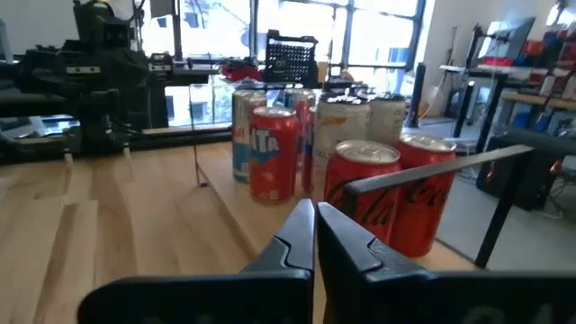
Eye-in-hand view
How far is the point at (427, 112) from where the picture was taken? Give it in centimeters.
That's 507.6 centimeters.
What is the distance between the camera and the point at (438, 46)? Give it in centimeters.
482.7 centimeters or so.
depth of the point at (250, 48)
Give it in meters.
Looks like 3.716 meters.
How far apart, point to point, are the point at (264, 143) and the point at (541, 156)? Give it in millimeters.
My estimate is 2774 millimeters.
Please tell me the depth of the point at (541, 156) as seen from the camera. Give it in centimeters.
228.7 centimeters.
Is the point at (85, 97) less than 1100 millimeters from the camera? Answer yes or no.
yes
